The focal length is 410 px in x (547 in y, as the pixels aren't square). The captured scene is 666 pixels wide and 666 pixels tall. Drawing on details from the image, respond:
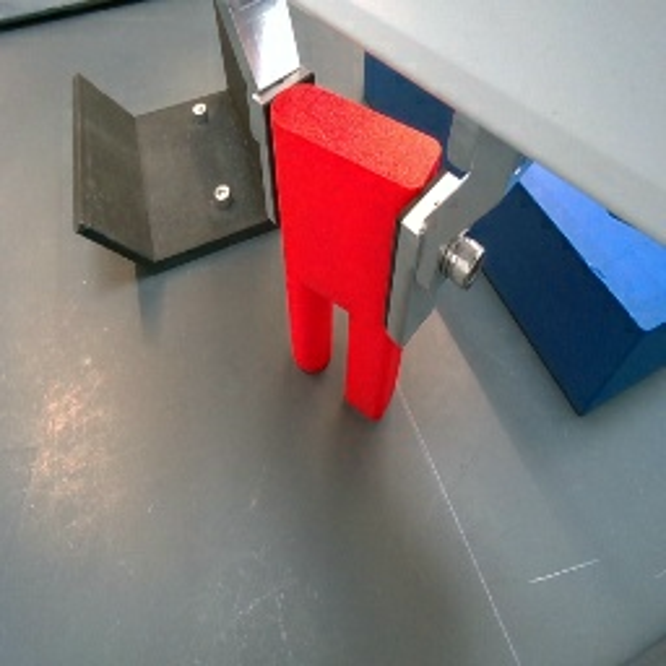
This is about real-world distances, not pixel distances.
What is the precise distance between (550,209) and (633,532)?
0.344ft

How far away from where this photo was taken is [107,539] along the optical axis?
0.543 ft

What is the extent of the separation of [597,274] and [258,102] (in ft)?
0.450

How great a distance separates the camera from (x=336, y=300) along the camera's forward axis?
0.151 meters

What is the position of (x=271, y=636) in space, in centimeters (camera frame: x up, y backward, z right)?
(-8.4, -14.8, -2.0)

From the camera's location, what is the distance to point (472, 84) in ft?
0.240

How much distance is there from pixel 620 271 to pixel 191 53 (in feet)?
1.122

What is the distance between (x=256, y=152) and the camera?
10.20 inches

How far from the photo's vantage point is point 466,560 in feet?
0.520

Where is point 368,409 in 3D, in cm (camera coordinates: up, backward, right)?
(-2.6, -18.3, 1.9)

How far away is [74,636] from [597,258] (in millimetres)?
230

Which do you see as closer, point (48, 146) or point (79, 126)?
point (79, 126)

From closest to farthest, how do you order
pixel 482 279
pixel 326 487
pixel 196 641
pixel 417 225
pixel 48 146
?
pixel 417 225 → pixel 196 641 → pixel 326 487 → pixel 482 279 → pixel 48 146

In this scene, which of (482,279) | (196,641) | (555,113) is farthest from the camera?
(482,279)

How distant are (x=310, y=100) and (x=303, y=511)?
0.118 m

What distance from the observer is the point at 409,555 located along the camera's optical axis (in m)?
0.160

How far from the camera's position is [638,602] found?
150mm

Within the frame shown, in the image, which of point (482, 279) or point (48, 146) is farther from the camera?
point (48, 146)

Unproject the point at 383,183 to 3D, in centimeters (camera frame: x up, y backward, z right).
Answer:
(3.1, -11.1, 1.6)

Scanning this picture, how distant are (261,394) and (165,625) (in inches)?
3.16

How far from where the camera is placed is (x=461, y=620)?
0.149 m

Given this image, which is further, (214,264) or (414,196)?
(214,264)

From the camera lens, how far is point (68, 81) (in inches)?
13.09
